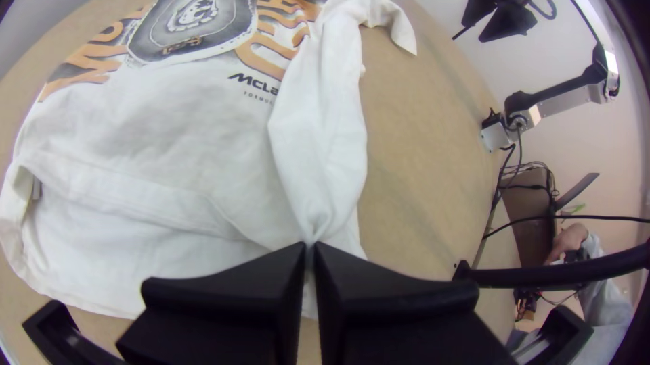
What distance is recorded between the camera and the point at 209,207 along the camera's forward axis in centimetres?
18.2

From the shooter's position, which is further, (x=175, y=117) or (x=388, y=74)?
(x=388, y=74)

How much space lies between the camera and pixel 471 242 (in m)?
0.31

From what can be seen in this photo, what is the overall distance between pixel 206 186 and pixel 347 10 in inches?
12.05

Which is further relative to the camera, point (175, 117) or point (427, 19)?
point (427, 19)

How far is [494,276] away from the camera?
22.4cm

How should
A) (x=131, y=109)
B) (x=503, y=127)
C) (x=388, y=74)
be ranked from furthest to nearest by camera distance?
(x=503, y=127) > (x=388, y=74) > (x=131, y=109)

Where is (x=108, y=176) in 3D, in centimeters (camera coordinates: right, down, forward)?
(-17.6, -1.0, 15.0)

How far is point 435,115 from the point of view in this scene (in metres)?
0.34

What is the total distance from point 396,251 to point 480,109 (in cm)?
47.1

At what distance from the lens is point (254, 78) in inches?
7.75

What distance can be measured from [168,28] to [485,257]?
1.894 feet

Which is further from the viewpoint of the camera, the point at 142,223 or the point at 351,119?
the point at 351,119

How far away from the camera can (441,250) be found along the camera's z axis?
27.5 centimetres

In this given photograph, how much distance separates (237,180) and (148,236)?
9.2 cm

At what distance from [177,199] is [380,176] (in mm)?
211

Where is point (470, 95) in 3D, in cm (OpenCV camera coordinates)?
(39.9, -22.5, 44.0)

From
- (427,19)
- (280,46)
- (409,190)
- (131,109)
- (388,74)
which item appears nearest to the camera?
(131,109)

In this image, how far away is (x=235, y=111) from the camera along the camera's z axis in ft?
0.63

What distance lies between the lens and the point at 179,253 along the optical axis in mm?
164

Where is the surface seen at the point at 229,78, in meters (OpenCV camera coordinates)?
(-0.070, -0.096, 0.182)

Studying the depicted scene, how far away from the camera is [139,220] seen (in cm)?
15.5

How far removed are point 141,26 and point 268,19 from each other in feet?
0.51
